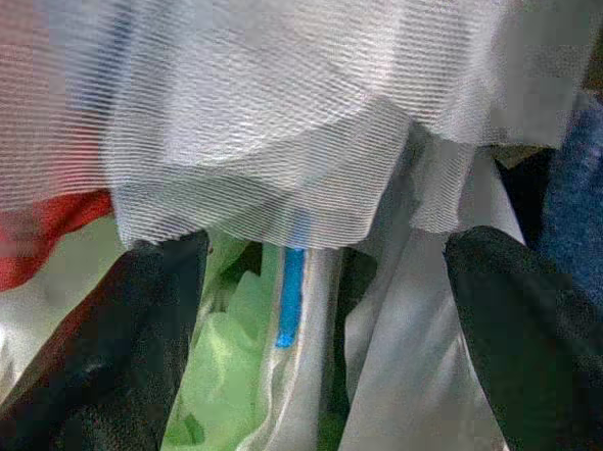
So is the surface at (422, 16) further from the camera than 100 mm, would you say? Answer in JSON.
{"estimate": false}
quick q: the surface at (154, 74) under 34 mm from the cam? Answer in JSON.
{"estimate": false}
i need the depth for the surface at (4, 122)
Give it in mm. Answer in JSON.
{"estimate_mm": 69}
Depth reading at the surface at (458, 34) in mm? Answer in JSON.
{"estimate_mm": 73}
What distance separates the surface at (43, 203) from the camera in mm? Answer in JSON.
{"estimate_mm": 82}
From the surface at (154, 74), how far is the surface at (107, 306) in mm? Answer in JSON.
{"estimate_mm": 39}
please estimate depth for the surface at (107, 306)
Give it in mm. Answer in JSON.
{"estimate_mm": 65}
